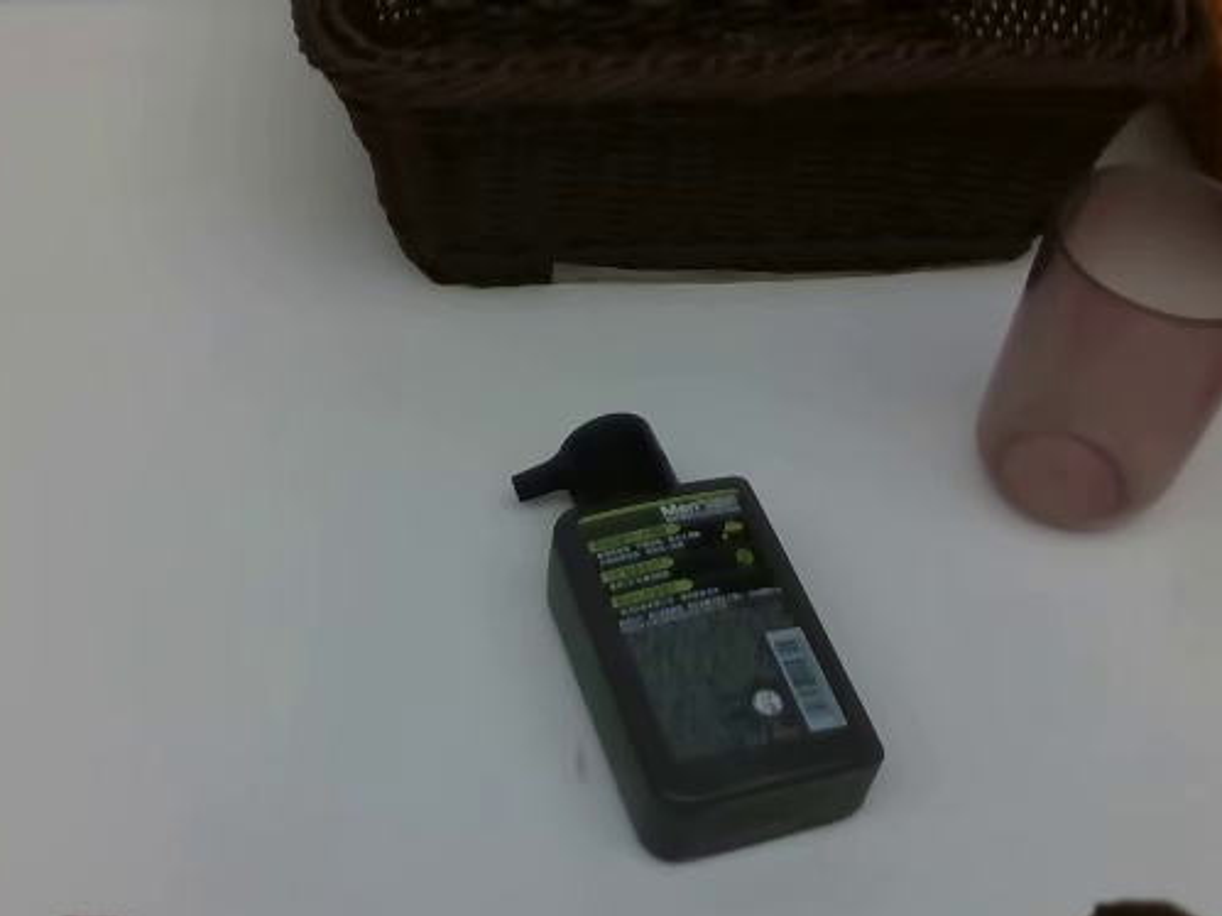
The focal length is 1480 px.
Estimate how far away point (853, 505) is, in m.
0.48
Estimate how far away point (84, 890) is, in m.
0.39
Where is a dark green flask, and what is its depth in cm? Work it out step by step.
Position in the image: (704, 664)
Opposite edges: (577, 676), (802, 586)
Apparent size = √((802 − 577)² + (676 − 586)²) = 242 px
True size ≈ 6.7 cm
Depth = focal length × true size / apparent size = 1480 × 6.7 / 242 = 41.0 cm
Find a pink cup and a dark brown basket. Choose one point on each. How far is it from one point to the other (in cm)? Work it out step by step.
Pink cup: at (1127, 344), depth ≈ 41.2 cm
Dark brown basket: at (755, 148), depth ≈ 48.4 cm
Difference across the image ≈ 12.0 cm
Depth difference = 48.4 − 41.2 = 7.2 cm
Straight-line distance = √(difference across the image² + depth difference²) = √(12.0² + 7.2²) = 14.0 cm
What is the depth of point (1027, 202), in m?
0.52
